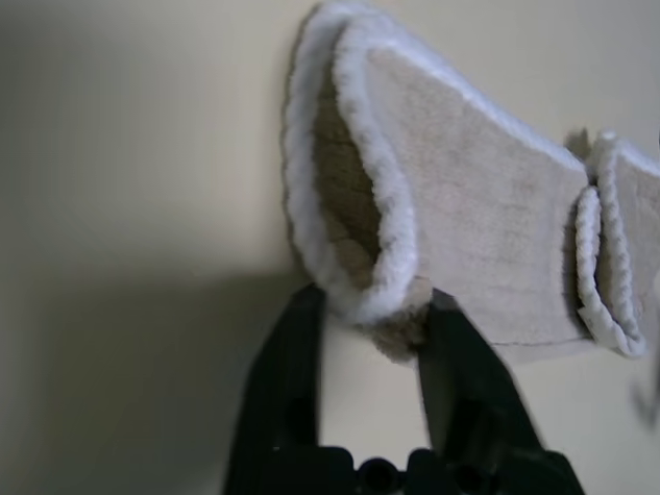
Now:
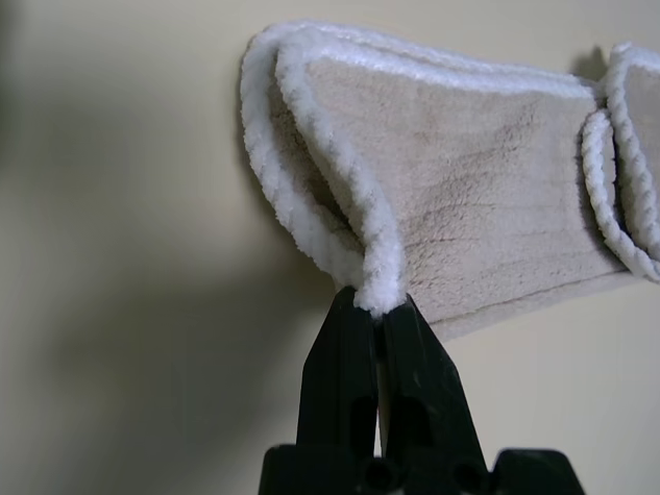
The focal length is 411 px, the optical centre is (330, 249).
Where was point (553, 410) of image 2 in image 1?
hidden
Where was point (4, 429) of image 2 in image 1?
out of view
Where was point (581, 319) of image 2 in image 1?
[543, 387]
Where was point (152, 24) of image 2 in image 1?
out of view
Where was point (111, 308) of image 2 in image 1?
[40, 380]
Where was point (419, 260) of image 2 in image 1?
hidden
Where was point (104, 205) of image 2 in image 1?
[52, 233]
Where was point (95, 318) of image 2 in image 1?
[14, 394]
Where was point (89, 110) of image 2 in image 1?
[48, 96]
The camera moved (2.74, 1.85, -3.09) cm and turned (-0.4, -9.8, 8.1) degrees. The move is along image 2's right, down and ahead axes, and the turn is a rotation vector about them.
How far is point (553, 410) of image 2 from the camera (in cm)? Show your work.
Match in image 1: hidden, so can't triangulate
Depth ≈ 24.8 cm
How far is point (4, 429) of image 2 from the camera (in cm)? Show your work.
Match in image 1: out of view, so can't triangulate
Depth ≈ 12.2 cm
